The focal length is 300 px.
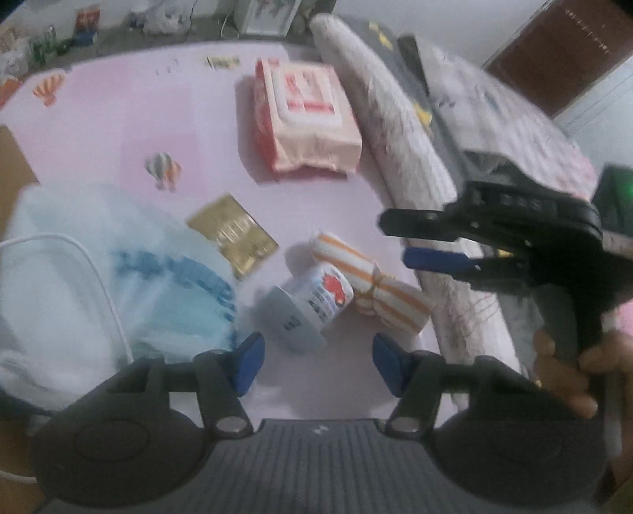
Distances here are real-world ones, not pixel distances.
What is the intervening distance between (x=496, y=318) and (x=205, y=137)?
15.70 inches

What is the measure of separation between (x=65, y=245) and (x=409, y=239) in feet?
1.084

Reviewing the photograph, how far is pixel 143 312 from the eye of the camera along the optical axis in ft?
0.505

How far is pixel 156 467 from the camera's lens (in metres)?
0.042

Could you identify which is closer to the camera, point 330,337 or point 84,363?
point 84,363

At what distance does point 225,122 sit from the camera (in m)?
0.319

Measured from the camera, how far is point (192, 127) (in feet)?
0.985

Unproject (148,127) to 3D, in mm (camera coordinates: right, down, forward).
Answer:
(-200, -167, 280)

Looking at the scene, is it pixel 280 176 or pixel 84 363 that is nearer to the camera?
pixel 84 363

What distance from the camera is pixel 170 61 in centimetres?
32.5

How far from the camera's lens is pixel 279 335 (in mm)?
263

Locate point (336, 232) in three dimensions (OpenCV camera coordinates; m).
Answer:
(0.020, -0.039, 0.318)

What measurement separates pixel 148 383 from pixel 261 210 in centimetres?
24.3

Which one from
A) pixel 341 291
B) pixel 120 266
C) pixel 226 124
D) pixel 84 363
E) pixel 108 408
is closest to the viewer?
pixel 108 408

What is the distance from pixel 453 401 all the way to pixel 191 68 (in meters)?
0.560

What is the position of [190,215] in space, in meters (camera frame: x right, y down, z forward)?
(-0.124, -0.052, 0.268)

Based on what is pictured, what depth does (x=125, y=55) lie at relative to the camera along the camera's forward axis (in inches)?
11.88

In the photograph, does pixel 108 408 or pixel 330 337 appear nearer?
pixel 108 408

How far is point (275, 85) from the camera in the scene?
30.1 centimetres

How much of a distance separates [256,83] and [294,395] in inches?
14.11

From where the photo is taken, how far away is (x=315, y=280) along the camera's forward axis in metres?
0.223

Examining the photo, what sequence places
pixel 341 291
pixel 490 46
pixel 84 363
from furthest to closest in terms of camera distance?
pixel 490 46 > pixel 341 291 > pixel 84 363

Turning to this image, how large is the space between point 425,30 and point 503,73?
834 mm
